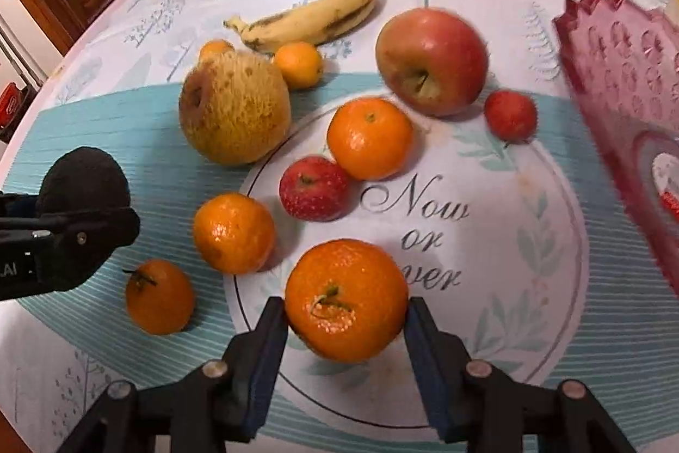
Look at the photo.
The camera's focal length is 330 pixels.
If the rule is 'grab the banana unless it is farther from the camera than the tangerine at column 345, row 301', should the banana be grabbed?
No.
For which would a laser rangefinder at the camera measure a shorter light flight time: the banana or the tangerine at column 345, row 301?
The tangerine.
